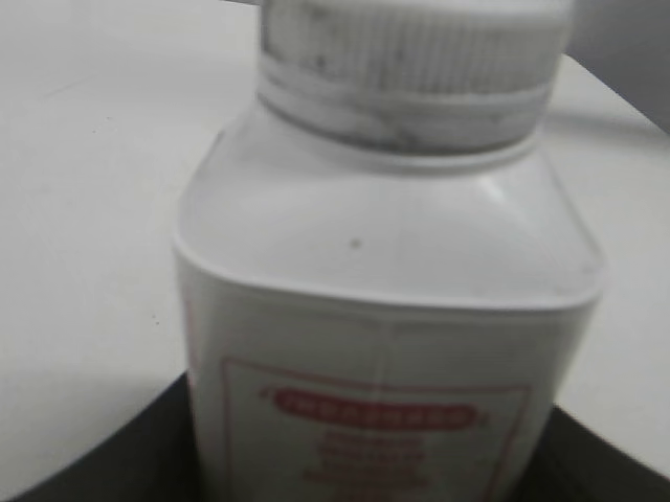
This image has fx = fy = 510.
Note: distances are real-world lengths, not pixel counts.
Question: How far is point column 211, row 93 located from point column 114, row 105?
Answer: 6.3 cm.

Question: quick q: point column 611, row 74 under 26 cm from the cam?
Answer: No.

Question: Of the two, point column 647, row 297 and point column 211, row 93, which is closest to the camera?
Answer: Point column 647, row 297.

Question: Is the camera closer to point column 114, row 105 than to point column 661, row 21?
Answer: Yes.

Question: Please report the distance between the lens and point column 62, row 207.
Answer: 22.0 cm.

Question: Find out if point column 132, row 179 is farther than 60 cm from the camera
Answer: No.

